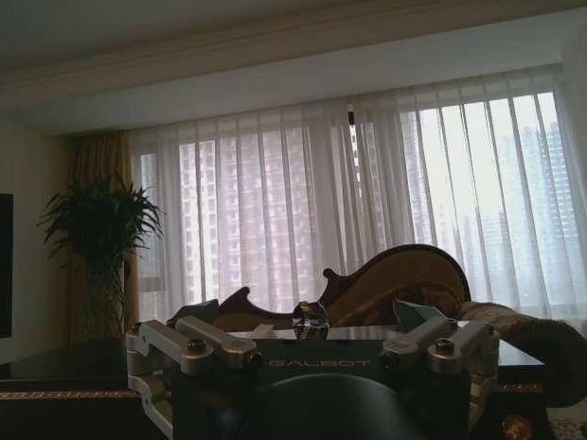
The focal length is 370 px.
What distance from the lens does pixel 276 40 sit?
2.21 metres

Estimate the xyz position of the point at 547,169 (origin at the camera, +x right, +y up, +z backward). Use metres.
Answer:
(1.851, 0.366, -2.700)

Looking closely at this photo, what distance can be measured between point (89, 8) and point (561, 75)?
321.2 cm

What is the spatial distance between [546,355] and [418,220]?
64.51 inches

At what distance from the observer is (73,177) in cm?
314.0

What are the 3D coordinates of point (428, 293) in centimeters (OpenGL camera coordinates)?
(69.7, -38.2, -191.8)

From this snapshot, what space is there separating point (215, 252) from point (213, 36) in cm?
160.5

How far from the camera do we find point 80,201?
2383mm

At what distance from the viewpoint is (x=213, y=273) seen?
3.02 m

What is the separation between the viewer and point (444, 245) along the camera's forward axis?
2743mm

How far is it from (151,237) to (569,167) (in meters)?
3.30

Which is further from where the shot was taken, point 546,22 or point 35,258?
point 35,258

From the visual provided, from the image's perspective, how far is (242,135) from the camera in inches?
123.17

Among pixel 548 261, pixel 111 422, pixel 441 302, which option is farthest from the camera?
pixel 548 261

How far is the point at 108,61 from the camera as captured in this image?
2.39 metres

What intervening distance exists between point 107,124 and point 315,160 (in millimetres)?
1717

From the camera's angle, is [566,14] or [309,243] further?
[309,243]

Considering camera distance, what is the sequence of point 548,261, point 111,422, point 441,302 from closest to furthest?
point 111,422
point 441,302
point 548,261

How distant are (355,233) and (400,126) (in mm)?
924

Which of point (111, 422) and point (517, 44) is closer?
point (111, 422)

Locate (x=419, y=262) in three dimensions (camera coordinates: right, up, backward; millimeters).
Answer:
(739, -249, -2174)

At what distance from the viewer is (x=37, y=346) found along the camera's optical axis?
2730 mm

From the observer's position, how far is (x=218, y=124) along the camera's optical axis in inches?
125.27
